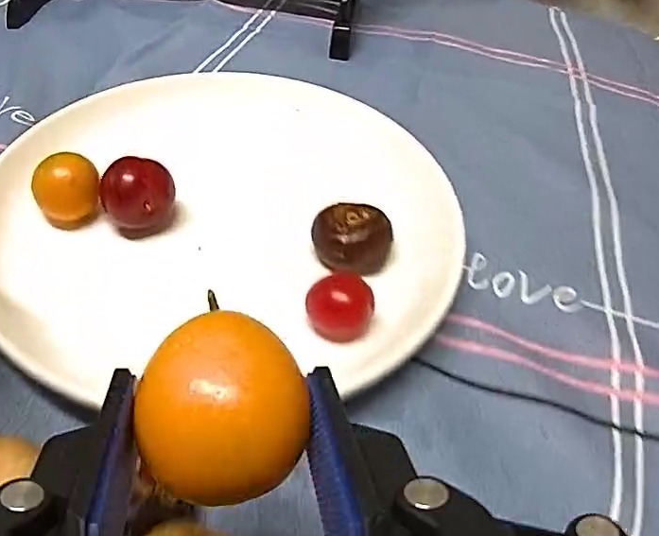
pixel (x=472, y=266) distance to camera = 31 centimeters
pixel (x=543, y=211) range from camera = 35 centimeters
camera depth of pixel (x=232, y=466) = 10 centimeters
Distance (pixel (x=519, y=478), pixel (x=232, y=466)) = 17 centimeters
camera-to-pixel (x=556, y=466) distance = 23 centimeters
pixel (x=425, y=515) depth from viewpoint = 8 centimeters
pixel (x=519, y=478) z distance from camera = 23 centimeters
